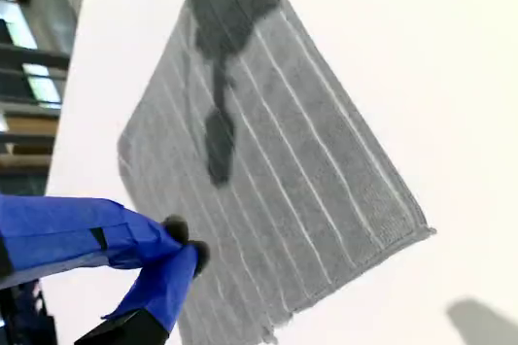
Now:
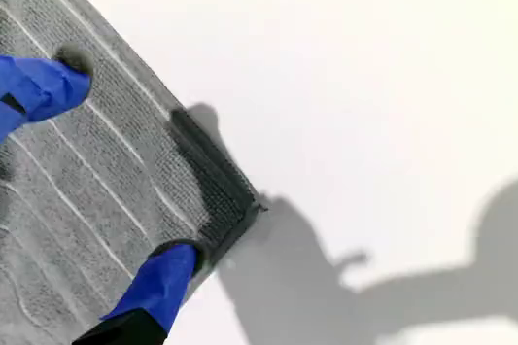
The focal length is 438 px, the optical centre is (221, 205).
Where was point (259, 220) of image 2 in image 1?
[421, 229]
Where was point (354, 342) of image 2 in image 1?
[479, 327]
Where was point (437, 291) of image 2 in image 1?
out of view
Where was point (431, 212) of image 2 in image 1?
out of view
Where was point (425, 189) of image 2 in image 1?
out of view
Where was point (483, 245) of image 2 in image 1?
out of view
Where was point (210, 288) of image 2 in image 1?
[373, 272]
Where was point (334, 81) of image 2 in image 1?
[493, 141]
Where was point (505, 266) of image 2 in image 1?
out of view
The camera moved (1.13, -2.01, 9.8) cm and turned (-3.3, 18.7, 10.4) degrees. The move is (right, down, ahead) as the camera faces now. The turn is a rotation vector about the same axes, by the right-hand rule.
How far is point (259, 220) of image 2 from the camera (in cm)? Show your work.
Match in image 1: (421, 229)
Lens distortion: small
Without the rotation = (421, 229) rotated by (3.3, -18.7, -10.4) degrees = (265, 182)
Disparity in y = 182 - 220 = -38 px
Pixels from centre = 182 - 205 = -23 px
Depth = (focal length * move down - pixels from centre * move ahead) / disparity = (438 * (-2.01) - (-23) * 9.8) / (-38) = (-880.38 - (-225.4)) / (-38) = -654.98 / (-38) = 17.2 cm
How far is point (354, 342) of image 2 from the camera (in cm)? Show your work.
Match in image 1: (479, 327)
Lens distortion: small
Without the rotation = (479, 327) rotated by (3.3, -18.7, -10.4) degrees = (324, 257)
Disparity in y = 257 - 342 = -85 px
Pixels from centre = 257 - 205 = 52 px
Depth = (focal length * move down - pixels from centre * move ahead) / disparity = (438 * (-2.01) - 52 * 9.8) / (-85) = (-880.38 - 509.6) / (-85) = -1389.98 / (-85) = 16.4 cm
